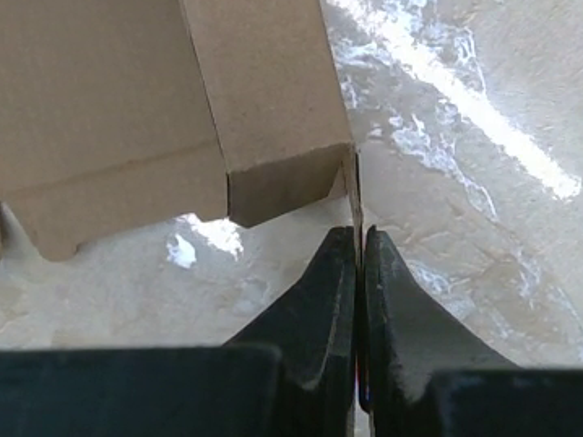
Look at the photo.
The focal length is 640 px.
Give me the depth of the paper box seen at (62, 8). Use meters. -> 0.193
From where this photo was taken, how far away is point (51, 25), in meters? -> 0.194
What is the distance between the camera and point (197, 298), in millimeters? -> 214
